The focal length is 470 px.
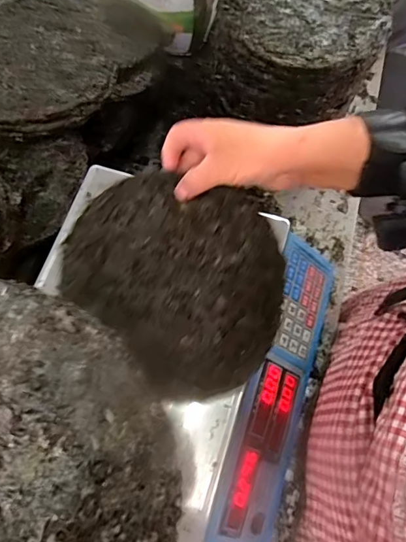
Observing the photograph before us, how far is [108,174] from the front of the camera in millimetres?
520

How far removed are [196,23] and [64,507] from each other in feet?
2.480

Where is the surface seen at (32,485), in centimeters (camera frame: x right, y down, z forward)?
(-8.5, 10.6, 24.9)

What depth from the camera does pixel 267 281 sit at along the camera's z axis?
1.328 feet

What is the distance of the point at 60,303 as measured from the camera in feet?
1.055

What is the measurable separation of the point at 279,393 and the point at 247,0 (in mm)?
455

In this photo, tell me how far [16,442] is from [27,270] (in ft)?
1.198

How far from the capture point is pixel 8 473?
24.4 centimetres

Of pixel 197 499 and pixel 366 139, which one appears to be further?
pixel 197 499

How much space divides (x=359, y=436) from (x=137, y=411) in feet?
0.591

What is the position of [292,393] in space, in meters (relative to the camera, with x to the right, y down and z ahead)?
(0.097, 0.129, 0.523)

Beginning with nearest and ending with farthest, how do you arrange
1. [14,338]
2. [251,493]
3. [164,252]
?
[14,338] < [164,252] < [251,493]

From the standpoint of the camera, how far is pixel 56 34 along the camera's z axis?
0.572 m

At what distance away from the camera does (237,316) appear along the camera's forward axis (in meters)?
0.409

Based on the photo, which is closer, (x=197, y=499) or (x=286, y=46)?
(x=197, y=499)

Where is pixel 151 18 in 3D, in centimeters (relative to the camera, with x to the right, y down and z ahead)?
(-8.3, -40.9, 72.7)

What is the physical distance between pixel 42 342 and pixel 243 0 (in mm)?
465

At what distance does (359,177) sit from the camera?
360mm

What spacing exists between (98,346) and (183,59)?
63.4 cm

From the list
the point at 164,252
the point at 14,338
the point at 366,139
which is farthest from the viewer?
the point at 164,252

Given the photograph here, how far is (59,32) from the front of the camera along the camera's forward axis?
574mm

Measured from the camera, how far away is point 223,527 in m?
0.454

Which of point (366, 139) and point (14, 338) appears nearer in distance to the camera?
point (14, 338)
